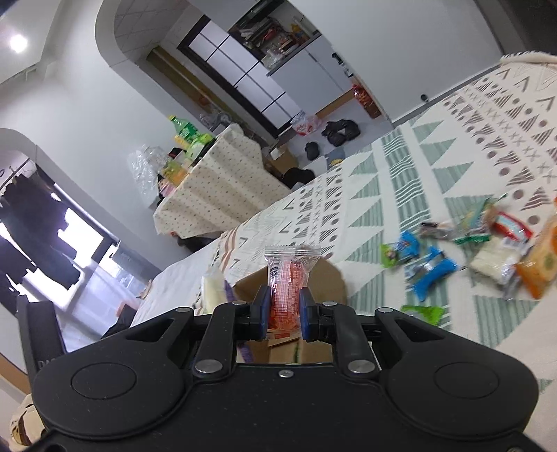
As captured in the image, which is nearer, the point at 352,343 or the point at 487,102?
the point at 352,343

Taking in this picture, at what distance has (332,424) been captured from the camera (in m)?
0.04

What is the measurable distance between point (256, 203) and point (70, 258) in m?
1.82

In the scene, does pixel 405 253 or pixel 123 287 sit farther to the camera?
pixel 123 287

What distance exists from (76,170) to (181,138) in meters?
1.00

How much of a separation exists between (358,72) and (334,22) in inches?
13.21

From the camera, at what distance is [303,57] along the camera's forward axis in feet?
7.13

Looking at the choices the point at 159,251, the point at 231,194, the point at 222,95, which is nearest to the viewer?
the point at 231,194

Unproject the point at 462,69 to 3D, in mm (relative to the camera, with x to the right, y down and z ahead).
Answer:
(1023, -917, 1021)

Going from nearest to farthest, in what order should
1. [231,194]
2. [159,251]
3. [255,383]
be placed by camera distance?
[255,383] < [231,194] < [159,251]

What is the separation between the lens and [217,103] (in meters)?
3.10

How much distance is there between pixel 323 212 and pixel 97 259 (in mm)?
2873

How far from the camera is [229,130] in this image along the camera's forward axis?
103.9 centimetres

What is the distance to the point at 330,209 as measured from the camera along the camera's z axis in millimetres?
556

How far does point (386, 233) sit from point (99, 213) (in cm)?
186.7

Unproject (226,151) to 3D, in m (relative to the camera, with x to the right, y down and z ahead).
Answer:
(-0.234, -0.302, 0.980)

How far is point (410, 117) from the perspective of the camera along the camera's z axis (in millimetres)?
1307

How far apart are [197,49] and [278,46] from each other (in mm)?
1146

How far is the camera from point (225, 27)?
2113 mm

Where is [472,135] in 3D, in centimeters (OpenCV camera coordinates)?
(32.1, -15.9, 34.0)

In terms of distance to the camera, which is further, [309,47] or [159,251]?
[309,47]

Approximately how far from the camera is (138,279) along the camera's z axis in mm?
2333

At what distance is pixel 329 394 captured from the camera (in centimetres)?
4.7
